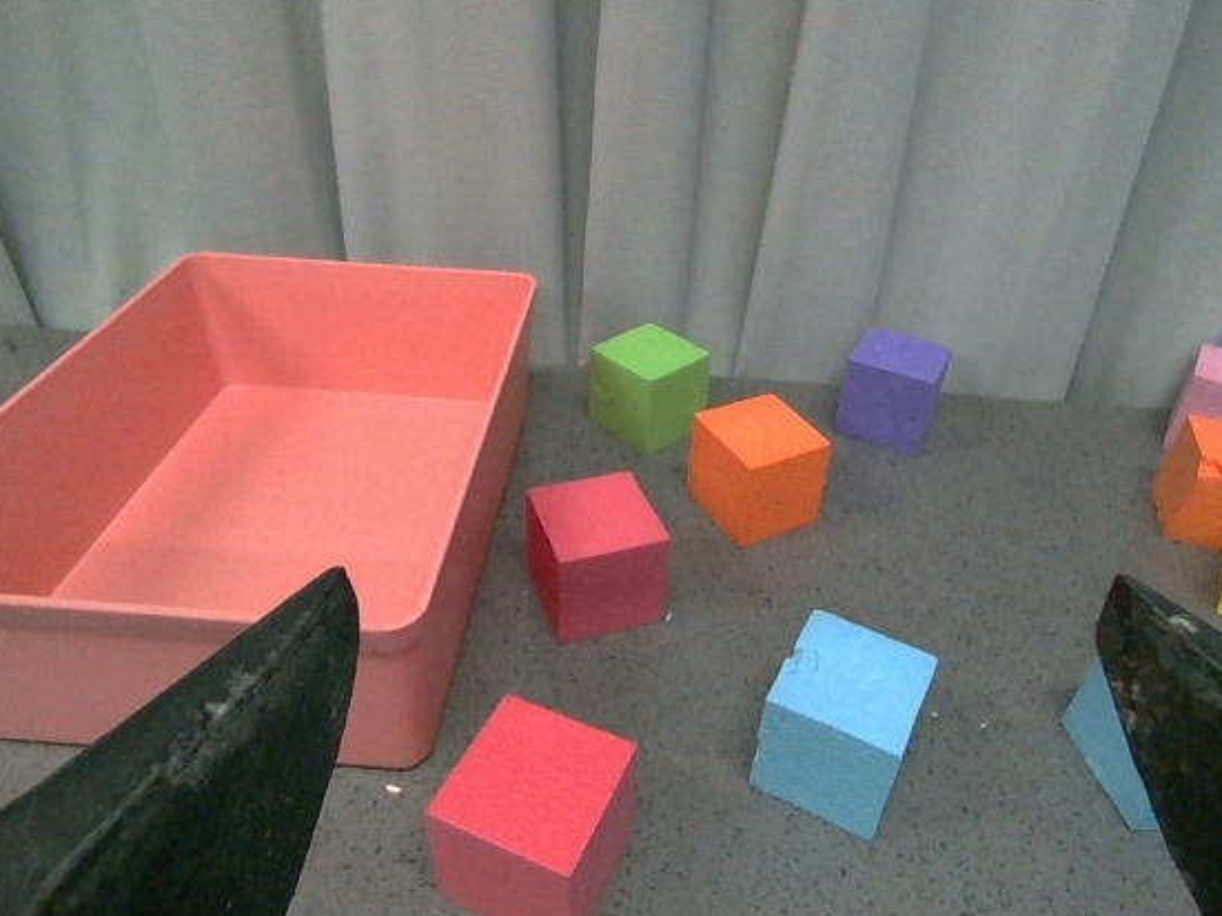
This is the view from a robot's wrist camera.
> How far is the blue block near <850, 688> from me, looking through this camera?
Seen from the camera, the blue block near <850, 688> lies at a depth of 372 millimeters.
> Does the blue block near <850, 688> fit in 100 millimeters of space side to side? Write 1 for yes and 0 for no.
1
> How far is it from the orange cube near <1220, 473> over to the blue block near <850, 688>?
In the real scene, the orange cube near <1220, 473> and the blue block near <850, 688> are separated by 320 millimeters, point to point.
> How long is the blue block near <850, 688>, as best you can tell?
The physical length of the blue block near <850, 688> comes to roughly 83 millimeters.
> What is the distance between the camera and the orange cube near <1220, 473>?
The orange cube near <1220, 473> is at a depth of 532 millimeters.
